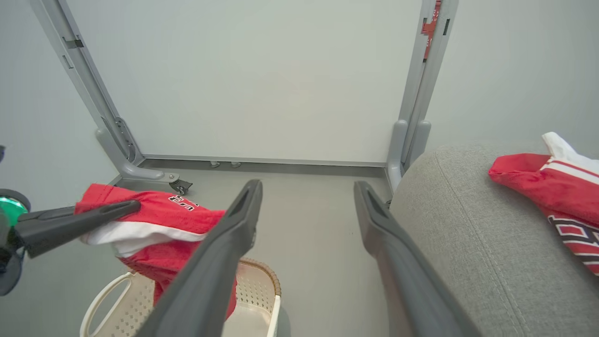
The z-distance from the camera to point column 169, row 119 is 79.2 centimeters.
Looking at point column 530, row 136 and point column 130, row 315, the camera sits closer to point column 130, row 315.
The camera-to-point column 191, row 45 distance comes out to 63.8 centimeters.
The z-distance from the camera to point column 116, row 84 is 74.0 centimeters.
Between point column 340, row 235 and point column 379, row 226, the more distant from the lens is point column 340, row 235.
